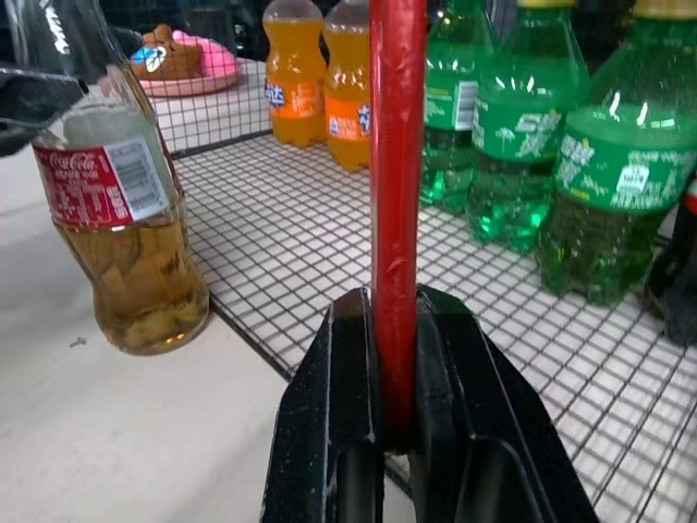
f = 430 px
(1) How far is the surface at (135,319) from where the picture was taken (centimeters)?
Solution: 20.9 centimeters
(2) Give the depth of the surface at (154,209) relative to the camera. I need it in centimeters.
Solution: 19.0 centimeters
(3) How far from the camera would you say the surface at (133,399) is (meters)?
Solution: 0.197 meters
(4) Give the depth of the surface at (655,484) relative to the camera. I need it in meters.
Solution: 0.160 meters
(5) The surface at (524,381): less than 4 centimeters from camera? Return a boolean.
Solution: false
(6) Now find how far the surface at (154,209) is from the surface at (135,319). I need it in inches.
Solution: 2.3 inches
